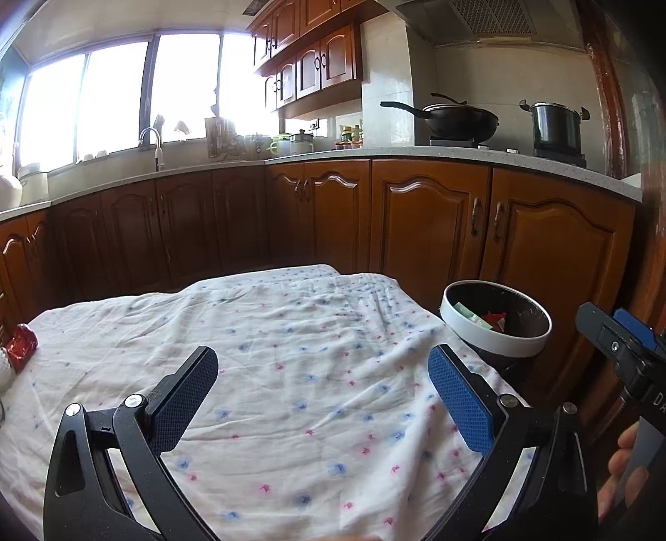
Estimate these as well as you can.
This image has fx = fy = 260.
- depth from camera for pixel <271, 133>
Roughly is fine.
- 7 ft
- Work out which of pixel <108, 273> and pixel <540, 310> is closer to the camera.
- Pixel <540, 310>
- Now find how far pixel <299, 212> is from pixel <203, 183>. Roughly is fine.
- 2 ft
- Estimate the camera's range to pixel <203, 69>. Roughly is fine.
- 5 ft
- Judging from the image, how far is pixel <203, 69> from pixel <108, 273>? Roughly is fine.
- 6 ft
